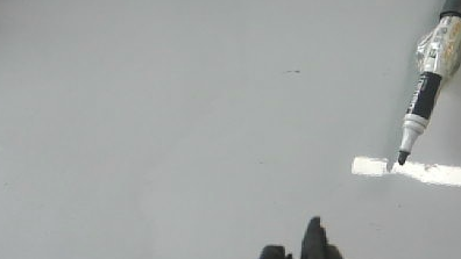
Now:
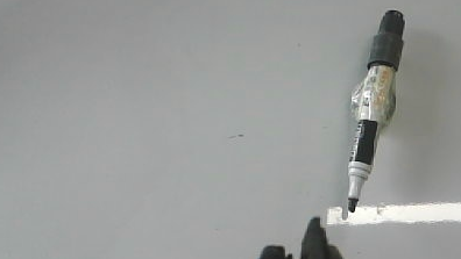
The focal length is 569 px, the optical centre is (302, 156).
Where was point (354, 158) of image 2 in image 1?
[411, 110]
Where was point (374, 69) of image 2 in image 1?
[446, 19]
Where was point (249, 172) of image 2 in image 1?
[301, 110]
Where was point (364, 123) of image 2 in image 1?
[428, 76]
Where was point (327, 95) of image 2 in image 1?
[392, 41]
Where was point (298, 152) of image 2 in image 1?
[353, 96]
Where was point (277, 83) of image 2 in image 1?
[341, 21]
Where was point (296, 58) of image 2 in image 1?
out of view
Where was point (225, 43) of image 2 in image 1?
out of view
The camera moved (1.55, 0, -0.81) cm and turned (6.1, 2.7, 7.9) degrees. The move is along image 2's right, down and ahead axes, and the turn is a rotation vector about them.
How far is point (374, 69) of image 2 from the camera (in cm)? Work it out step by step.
Match in image 1: (446, 19)
Lens distortion: small
With the camera's turn undone = (446, 19) rotated by (-6.1, -2.7, -7.9) degrees = (400, 67)
Shift in x = 400 − 374 = 26 px
Pixels from centre = 400 − 302 = 98 px
Depth = (focal length × move right − pixels from centre × move ahead) ÷ shift = (569 × 1.55 − 98 × (-0.81)) ÷ 26 = (881.95 − (-79.38)) ÷ 26 = 961.33 ÷ 26 = 37.0 cm
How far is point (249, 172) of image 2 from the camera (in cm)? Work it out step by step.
Match in image 1: (301, 110)
Lens distortion: small
With the camera's turn undone = (301, 110) rotated by (-6.1, -2.7, -7.9) degrees = (272, 173)
Shift in x = 272 − 249 = 23 px
Pixels from centre = 272 − 302 = -30 px
Depth = (focal length × move right − pixels from centre × move ahead) ÷ shift = (569 × 1.55 − (-30) × (-0.81)) ÷ 23 = (881.95 − 24.3) ÷ 23 = 857.65 ÷ 23 = 37.3 cm
